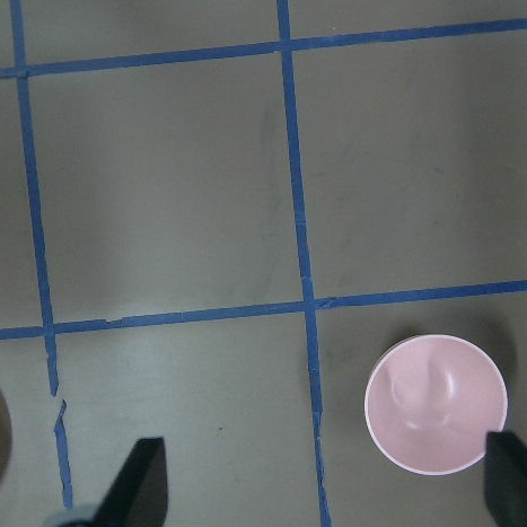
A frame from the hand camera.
[request] How big is the gap between the gripper tips and the bowl at (435, 397)? Report lengths in centimetres.
[reply] The fingertips are 35.8 centimetres from the bowl at (435, 397).
